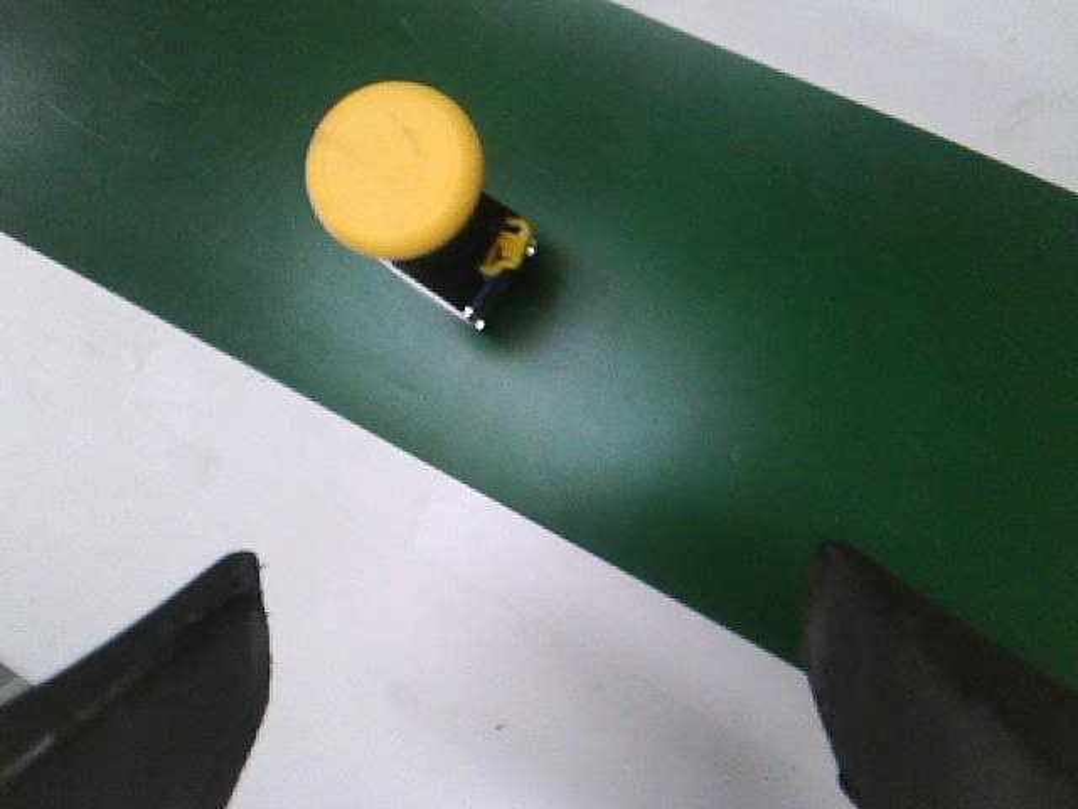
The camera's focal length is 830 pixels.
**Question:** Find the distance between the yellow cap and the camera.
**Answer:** 14.5 cm

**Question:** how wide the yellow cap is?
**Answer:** 3.1 cm

